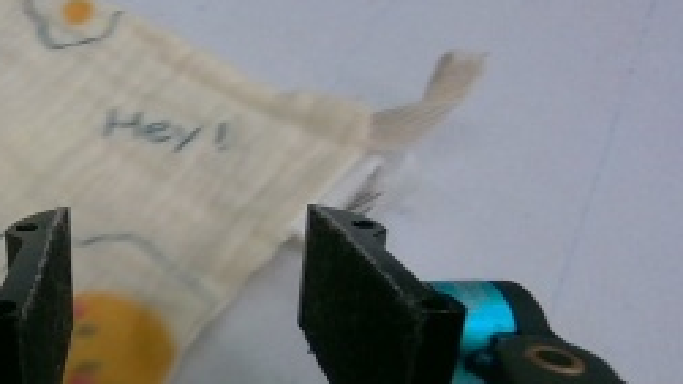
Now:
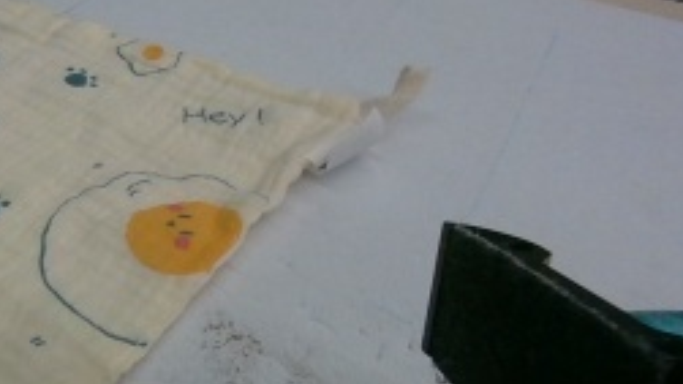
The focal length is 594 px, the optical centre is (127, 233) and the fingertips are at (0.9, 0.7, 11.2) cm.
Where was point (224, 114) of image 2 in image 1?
[168, 126]
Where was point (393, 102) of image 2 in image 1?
[424, 113]
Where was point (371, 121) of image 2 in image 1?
[388, 148]
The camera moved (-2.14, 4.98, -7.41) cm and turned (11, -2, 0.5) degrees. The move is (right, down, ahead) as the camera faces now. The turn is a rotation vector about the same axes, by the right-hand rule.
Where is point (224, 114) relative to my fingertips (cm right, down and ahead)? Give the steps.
Same point in image 1: (168, 126)
Lens distortion: small
Without the rotation = (168, 126) rotated by (-11, 2, -0.5) degrees = (188, 241)
Disparity in y = 241 - 114 = 127 px
Pixels from centre = 241 - 233 = 8 px
Depth = (focal length * move down - pixels from centre * move ahead) / disparity = (594 * 4.98 - 8 * (-7.41)) / 127 = (2958.12 - (-59.28)) / 127 = 3017.4 / 127 = 23.8 cm
Right of the camera = (x - centre x) * depth / focal length = (224 - 127) * 23.8 / 594 = 3.9 cm
Down from the camera = (y - centre y) * depth / focal length = (114 - 233) * 23.8 / 594 = -4.8 cm
From the fingertips = (right, down, depth) - fingertips = (3.9, -4.8, 23.8) - (0.9, 0.7, 11.2) = (3.0, -5.5, 12.6) cm
Between the fingers? no
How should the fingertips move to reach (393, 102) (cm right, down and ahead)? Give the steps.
Same point in image 1: (424, 113)
Lens distortion: small
Without the rotation = (424, 113) rotated by (-11, 2, -0.5) degrees = (443, 225)
Disparity in y = 225 - 102 = 123 px
Pixels from centre = 225 - 233 = -8 px
Depth = (focal length * move down - pixels from centre * move ahead) / disparity = (594 * 4.98 - (-8) * (-7.41)) / 123 = (2958.12 - 59.28) / 123 = 2898.84 / 123 = 23.6 cm
Right of the camera = (x - centre x) * depth / focal length = (393 - 127) * 23.6 / 594 = 10.6 cm
Down from the camera = (y - centre y) * depth / focal length = (102 - 233) * 23.6 / 594 = -5.2 cm
From the fingertips = (right, down, depth) - fingertips = (10.6, -5.2, 23.6) - (0.9, 0.7, 11.2) = (9.7, -5.9, 12.4) cm
Between the fingers? no
